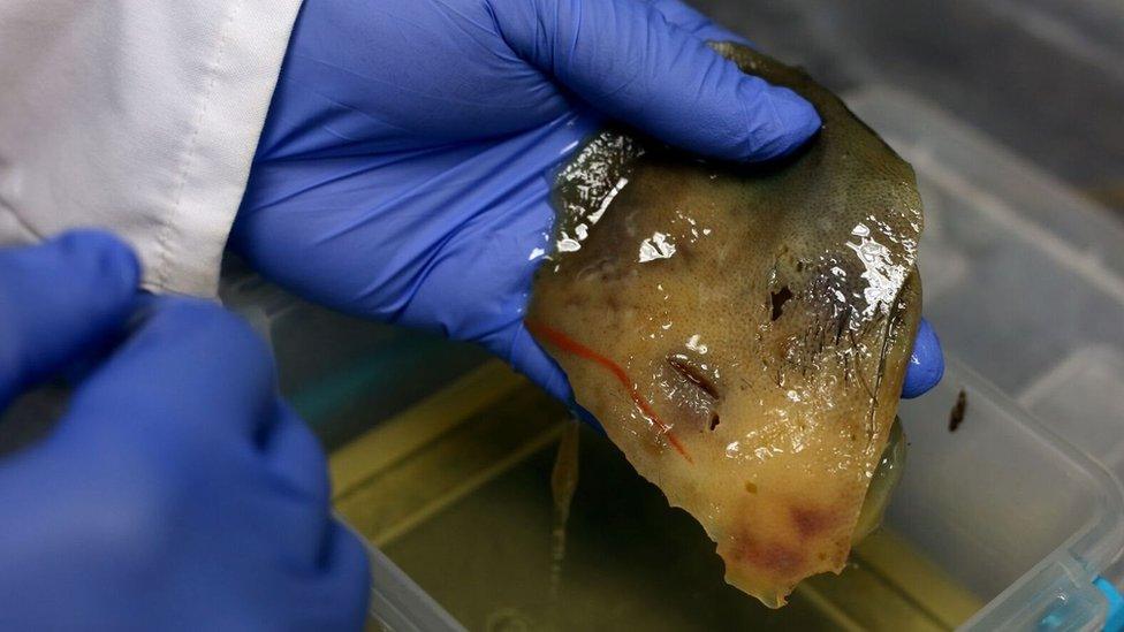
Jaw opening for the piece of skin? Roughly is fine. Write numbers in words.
One hundred five millimetres
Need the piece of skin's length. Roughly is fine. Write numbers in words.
One hundred sixty millimetres
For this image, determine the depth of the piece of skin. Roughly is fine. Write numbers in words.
Four hundred seventy-seven millimetres
